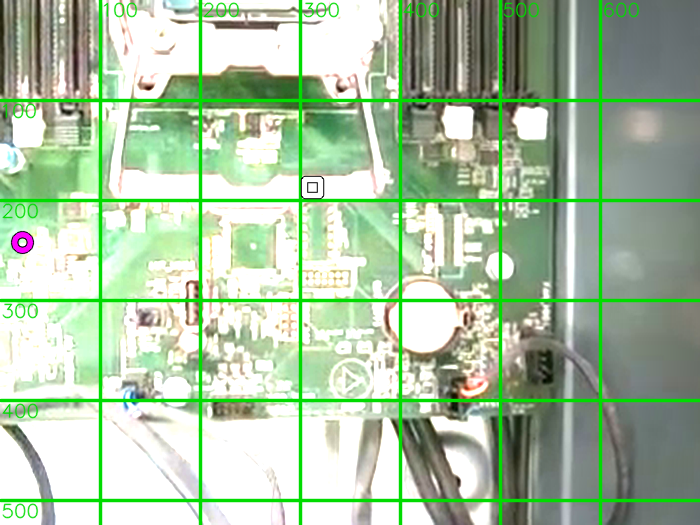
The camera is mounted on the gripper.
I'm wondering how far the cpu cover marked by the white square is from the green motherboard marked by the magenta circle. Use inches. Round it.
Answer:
Around 3 inches.
